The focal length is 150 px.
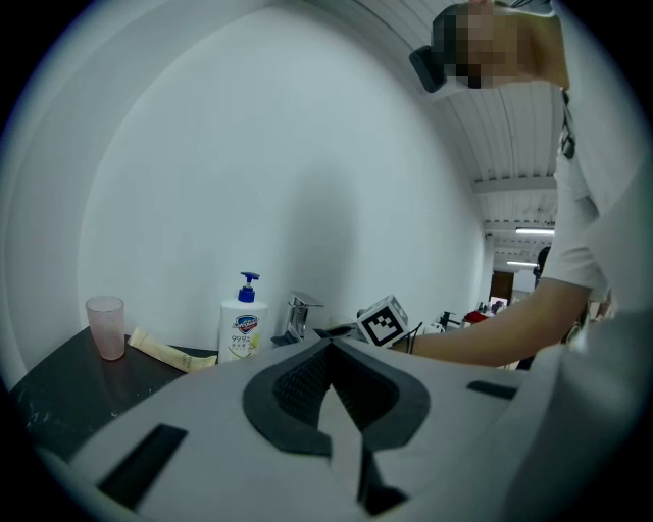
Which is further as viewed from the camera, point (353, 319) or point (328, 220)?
point (353, 319)

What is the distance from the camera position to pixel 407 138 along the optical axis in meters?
0.655

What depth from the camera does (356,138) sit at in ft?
1.543

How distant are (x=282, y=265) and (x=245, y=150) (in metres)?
0.302

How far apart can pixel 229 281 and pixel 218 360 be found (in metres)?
0.169

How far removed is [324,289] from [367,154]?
0.510 meters

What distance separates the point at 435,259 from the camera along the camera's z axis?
856mm

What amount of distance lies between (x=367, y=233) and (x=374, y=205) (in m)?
0.114

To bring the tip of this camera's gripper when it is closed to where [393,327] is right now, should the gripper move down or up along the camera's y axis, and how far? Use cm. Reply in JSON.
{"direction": "down", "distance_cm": 5.5}

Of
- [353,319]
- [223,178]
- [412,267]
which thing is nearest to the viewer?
[223,178]

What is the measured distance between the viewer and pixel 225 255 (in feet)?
0.998

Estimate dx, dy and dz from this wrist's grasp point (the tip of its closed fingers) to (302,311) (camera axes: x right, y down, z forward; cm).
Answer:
(-6.2, 5.7, 20.7)

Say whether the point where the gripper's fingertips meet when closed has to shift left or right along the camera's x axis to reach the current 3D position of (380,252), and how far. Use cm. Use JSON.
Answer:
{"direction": "right", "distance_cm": 18.7}

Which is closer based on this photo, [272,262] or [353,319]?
[272,262]

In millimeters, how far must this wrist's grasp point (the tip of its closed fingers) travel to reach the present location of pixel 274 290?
296

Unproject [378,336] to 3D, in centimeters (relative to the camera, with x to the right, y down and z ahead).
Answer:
(8.1, 12.4, 22.7)

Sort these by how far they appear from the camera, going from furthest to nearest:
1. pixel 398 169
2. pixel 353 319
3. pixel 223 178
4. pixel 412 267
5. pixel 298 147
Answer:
pixel 412 267, pixel 398 169, pixel 353 319, pixel 298 147, pixel 223 178

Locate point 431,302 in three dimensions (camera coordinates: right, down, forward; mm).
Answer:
(677, 277, 883)

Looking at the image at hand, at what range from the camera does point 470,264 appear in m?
1.576

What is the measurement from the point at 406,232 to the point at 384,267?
0.724ft

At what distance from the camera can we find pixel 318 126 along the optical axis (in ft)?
1.282

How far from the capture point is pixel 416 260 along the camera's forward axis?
72.0cm

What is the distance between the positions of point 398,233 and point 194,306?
721 mm

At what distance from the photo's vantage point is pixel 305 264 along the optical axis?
40.8 cm

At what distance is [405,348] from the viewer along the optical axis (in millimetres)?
234

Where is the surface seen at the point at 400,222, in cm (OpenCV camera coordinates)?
(31.3, -16.2, 62.0)

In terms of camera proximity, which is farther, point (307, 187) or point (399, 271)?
point (399, 271)
